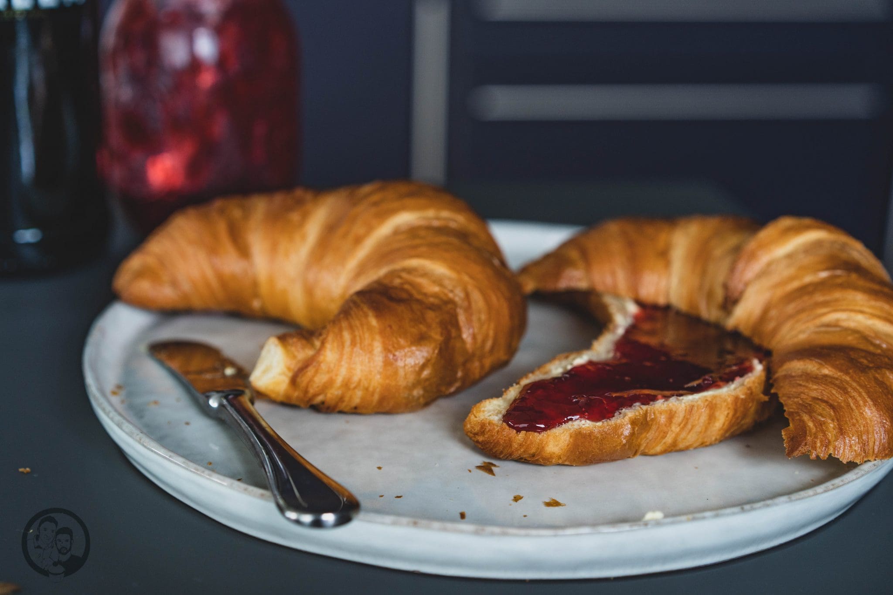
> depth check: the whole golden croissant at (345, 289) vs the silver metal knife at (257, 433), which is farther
The whole golden croissant
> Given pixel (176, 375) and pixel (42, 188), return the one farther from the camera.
Pixel (42, 188)
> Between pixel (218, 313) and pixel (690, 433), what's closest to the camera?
Pixel (690, 433)
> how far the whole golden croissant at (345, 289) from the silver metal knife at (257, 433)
~105mm
